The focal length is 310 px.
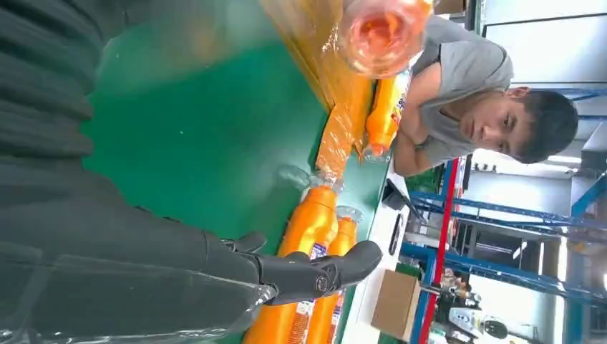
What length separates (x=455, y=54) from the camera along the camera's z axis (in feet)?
2.687

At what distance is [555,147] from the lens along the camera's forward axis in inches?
28.66

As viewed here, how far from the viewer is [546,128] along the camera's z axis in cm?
71.2

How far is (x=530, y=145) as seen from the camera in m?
0.742

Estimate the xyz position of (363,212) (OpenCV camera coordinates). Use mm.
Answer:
(163, 104, 838)

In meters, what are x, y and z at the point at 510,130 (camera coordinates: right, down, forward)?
(0.509, -0.108, 0.755)

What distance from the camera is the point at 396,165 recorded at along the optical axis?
3.520ft

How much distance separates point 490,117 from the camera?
0.781 meters

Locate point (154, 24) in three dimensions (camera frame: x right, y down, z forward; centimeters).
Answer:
(-13.0, -13.1, 26.7)

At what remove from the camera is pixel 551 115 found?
705 millimetres

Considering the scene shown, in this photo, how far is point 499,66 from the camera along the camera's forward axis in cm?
80.3

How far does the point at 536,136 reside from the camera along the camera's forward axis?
2.383 feet
